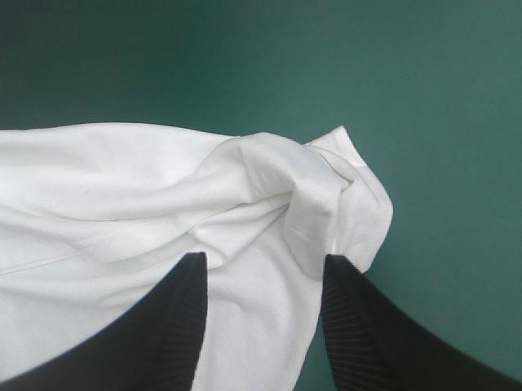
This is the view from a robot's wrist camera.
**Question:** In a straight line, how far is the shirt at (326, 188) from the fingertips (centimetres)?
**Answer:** 10.4

